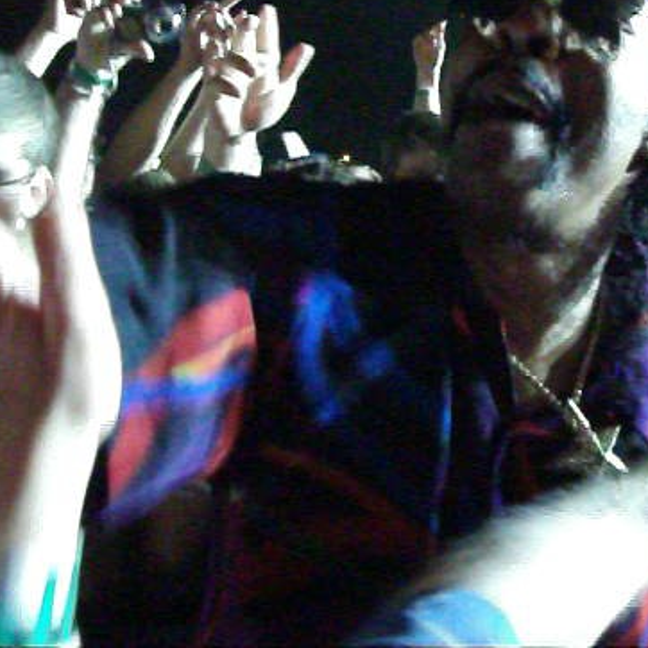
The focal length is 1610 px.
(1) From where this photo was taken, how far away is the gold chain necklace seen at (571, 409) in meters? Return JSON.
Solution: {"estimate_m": 1.2}
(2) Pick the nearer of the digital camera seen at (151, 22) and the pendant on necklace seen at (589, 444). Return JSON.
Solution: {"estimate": "pendant on necklace"}
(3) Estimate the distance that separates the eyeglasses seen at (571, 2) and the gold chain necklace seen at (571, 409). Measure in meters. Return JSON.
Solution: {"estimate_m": 0.3}
